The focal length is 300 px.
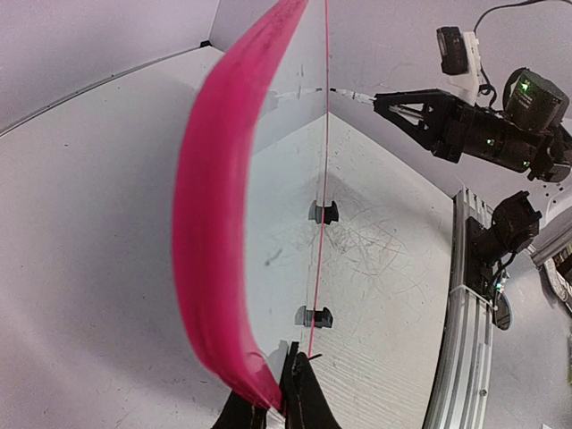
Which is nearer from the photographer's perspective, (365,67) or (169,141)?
(169,141)

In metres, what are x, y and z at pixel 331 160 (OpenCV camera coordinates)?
(0.095, -0.088, 0.539)

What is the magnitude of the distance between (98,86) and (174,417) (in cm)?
52.8

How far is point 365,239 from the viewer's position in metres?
0.446

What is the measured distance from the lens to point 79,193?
12.66 inches

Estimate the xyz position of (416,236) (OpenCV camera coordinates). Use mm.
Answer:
(241, 48, 495)

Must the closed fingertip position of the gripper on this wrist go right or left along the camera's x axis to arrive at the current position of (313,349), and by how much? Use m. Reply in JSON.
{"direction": "right", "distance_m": 0.038}

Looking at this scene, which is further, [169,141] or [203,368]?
[169,141]

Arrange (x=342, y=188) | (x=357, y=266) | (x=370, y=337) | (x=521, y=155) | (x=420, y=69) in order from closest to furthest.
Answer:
1. (x=521, y=155)
2. (x=370, y=337)
3. (x=357, y=266)
4. (x=342, y=188)
5. (x=420, y=69)

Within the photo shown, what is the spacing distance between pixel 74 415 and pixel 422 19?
78.9cm

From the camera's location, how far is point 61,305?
0.240 metres

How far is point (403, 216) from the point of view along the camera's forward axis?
0.515 m

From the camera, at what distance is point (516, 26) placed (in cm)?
38.7

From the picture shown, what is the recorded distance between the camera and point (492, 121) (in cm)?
27.2

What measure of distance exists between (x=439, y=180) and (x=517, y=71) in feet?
1.403

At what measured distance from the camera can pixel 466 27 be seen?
44.4cm

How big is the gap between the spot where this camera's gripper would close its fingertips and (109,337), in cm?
23.1

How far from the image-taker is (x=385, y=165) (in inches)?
23.71

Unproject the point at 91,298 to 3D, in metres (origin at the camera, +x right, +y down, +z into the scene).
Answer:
(-0.187, 0.090, 0.258)

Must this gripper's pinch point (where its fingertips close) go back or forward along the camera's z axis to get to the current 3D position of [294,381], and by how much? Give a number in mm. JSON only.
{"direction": "back", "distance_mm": 18}

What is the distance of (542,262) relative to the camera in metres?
0.600

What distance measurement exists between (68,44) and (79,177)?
254mm

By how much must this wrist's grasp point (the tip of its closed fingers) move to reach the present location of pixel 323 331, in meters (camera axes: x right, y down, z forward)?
(0.052, 0.089, 0.235)

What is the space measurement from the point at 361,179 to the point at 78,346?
0.497 metres

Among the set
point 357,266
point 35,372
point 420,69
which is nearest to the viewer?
point 35,372

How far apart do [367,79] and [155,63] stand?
1.506 ft
